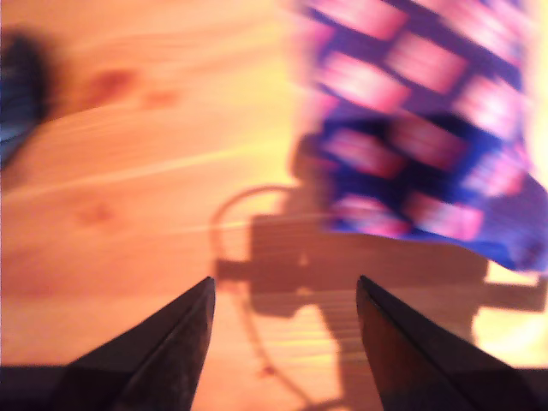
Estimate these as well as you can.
(1) What depth does the camera see the checked socks at pixel (419, 112) at?
Solution: 20.9 centimeters
(2) What's the depth to pixel (294, 40)?
Solution: 22.9 centimeters
(3) Which is at a greater distance from the camera, pixel (187, 302) or pixel (241, 368)?
Solution: pixel (241, 368)
(4) Depth to pixel (484, 185), please.
Solution: 20.1 centimeters
(5) Which one's further back, pixel (120, 241) or pixel (412, 290)?
Solution: pixel (120, 241)
(6) From pixel (98, 248), how far is the checked socks at pixel (419, 112)?
Solution: 24.8 centimeters
(7) Would you say pixel (98, 248) sits under 60 centimeters away from the camera?
Solution: yes
